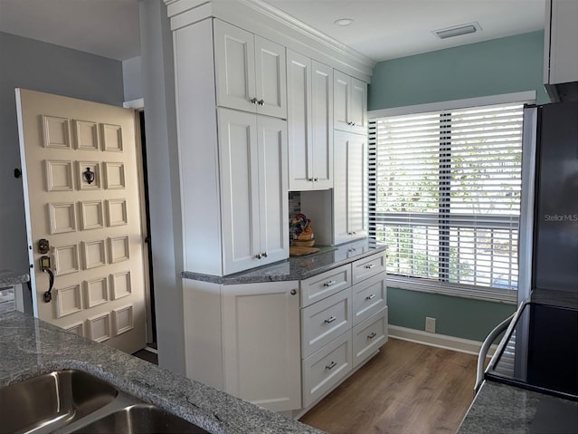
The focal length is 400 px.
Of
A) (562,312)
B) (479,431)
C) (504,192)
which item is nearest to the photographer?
(479,431)

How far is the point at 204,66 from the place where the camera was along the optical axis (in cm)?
213

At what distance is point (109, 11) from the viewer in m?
2.39

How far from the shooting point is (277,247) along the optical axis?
8.45 feet

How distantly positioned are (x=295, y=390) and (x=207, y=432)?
1582mm

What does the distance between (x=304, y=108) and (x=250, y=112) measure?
23.0 inches

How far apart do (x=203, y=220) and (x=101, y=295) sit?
1335 mm

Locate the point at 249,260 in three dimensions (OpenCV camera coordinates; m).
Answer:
(-0.24, 0.26, 2.36)

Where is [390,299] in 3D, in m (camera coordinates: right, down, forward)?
(0.94, 0.76, 3.69)

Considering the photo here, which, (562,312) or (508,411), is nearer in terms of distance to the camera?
(508,411)

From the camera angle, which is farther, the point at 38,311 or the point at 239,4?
the point at 38,311

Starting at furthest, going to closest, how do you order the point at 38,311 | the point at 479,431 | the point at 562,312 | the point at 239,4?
1. the point at 38,311
2. the point at 239,4
3. the point at 562,312
4. the point at 479,431

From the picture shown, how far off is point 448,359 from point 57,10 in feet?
11.9

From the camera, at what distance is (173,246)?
2.30 metres

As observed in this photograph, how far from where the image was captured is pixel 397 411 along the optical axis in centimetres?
250

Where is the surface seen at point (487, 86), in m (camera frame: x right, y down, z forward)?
(1.54, -1.01, 3.10)

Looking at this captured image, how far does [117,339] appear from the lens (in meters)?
3.12

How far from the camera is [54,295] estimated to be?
2683 mm

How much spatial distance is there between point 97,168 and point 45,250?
0.70m

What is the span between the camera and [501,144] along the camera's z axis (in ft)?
10.0

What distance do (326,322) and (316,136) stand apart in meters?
1.31

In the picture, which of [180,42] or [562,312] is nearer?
[562,312]

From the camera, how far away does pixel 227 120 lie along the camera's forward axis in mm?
2183
